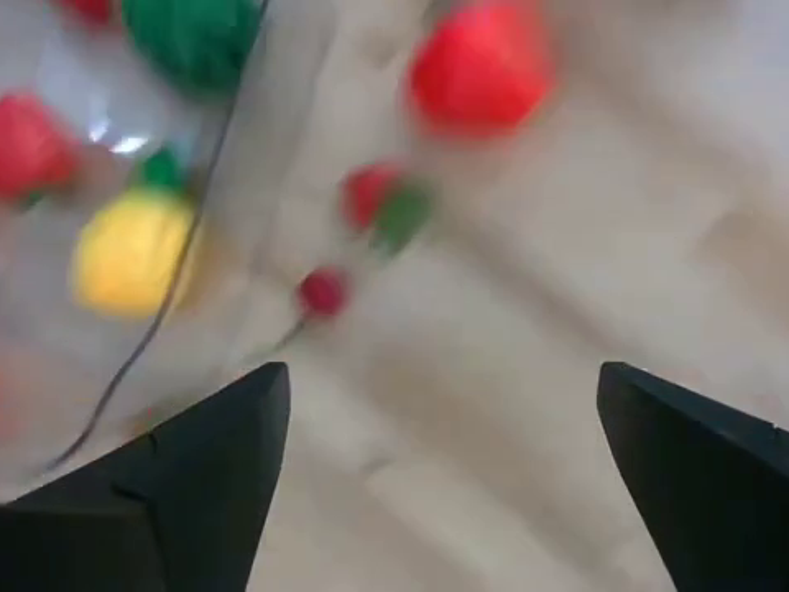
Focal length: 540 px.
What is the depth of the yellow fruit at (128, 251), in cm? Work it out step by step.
Real size: about 5.7 cm
Opposite edges: (108, 313), (150, 188)
Apparent size = sqrt((150 - 108)^2 + (313 - 188)^2) = 132 px
Depth = focal length * real size / apparent size = 540 * 5.7 / 132 = 23.3 cm
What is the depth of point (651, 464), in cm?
8.9
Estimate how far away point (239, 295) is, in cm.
26.5
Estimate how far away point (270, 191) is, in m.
0.27
